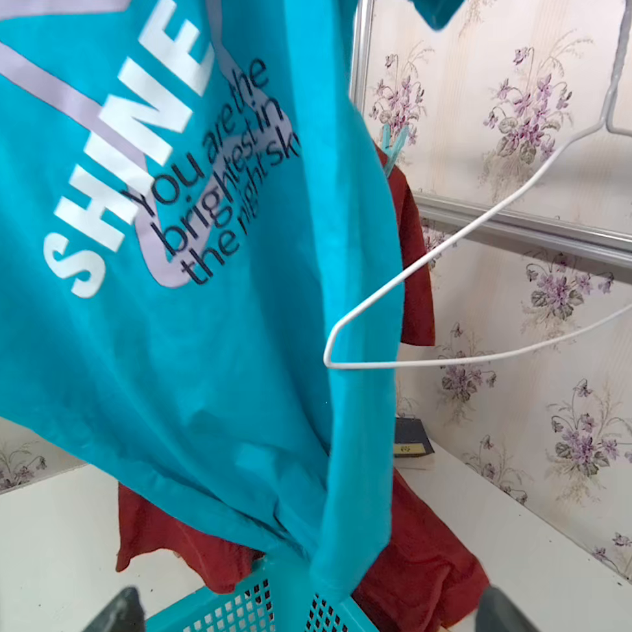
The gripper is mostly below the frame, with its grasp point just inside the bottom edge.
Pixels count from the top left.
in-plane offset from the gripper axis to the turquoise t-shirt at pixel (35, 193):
123 millimeters left, 64 millimeters up.
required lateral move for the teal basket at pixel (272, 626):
Left.
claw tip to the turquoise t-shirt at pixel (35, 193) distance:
198 millimeters.
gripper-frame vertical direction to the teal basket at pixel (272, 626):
Down.
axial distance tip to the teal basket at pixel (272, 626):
236 millimeters.
